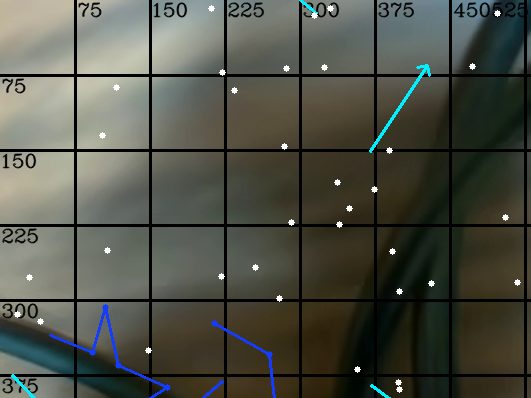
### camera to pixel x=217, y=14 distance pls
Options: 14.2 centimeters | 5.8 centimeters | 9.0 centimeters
9.0 centimeters

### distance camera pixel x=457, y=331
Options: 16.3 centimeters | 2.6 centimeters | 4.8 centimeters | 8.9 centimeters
8.9 centimeters

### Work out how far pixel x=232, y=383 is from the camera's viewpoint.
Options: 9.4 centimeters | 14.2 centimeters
9.4 centimeters

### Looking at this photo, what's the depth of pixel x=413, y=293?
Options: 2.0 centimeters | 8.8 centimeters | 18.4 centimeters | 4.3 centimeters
8.8 centimeters

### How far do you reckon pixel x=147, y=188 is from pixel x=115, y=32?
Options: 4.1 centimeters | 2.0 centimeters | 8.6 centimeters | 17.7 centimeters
2.0 centimeters

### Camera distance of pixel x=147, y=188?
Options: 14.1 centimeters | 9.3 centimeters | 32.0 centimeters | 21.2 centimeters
9.3 centimeters

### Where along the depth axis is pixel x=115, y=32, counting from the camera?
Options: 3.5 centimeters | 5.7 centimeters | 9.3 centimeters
9.3 centimeters

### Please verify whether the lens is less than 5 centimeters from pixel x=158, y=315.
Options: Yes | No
No

